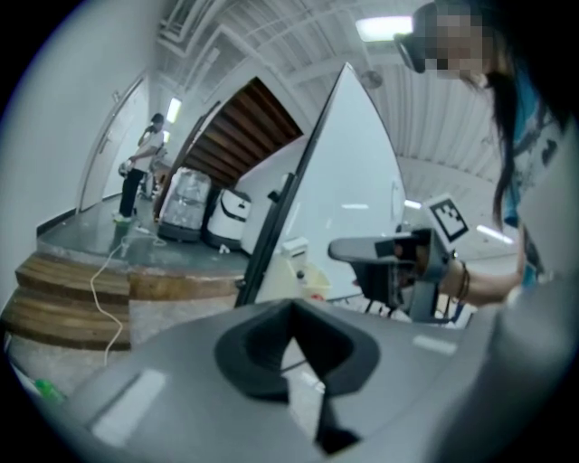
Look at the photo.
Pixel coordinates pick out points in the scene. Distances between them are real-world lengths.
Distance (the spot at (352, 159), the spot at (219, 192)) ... 2.41 m.
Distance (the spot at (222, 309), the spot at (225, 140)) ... 2.59 m.
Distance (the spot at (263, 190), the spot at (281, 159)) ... 0.67 m.
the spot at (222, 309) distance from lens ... 1.26 m.
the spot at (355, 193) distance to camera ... 0.45 m.
